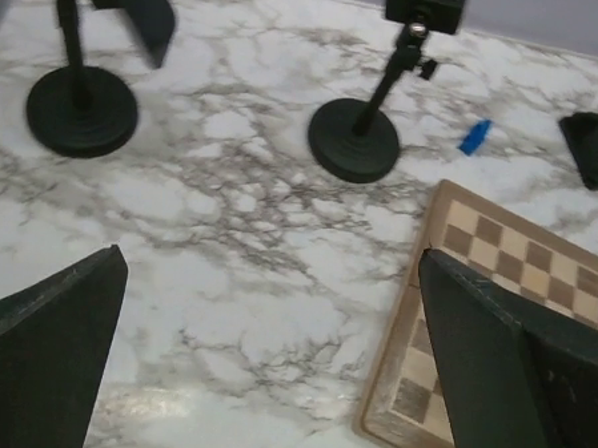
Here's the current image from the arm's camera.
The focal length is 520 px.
<question>Say the depth of the surface at (125, 419).
[a] 17 inches
[b] 29 inches</question>
<answer>a</answer>
<question>Calculate the distance from the surface at (448, 235) to the surface at (516, 297).
[a] 18 inches
[b] 26 inches</question>
<answer>a</answer>
<question>Tell me how far it is between the surface at (522, 371) and the surface at (125, 419).
[a] 16 inches
[b] 8 inches
[c] 65 inches
[d] 32 inches</question>
<answer>a</answer>
<question>How far is the surface at (448, 235) from where the picture was taken?
[a] 3 inches
[b] 11 inches
[c] 6 inches
[d] 22 inches</question>
<answer>d</answer>
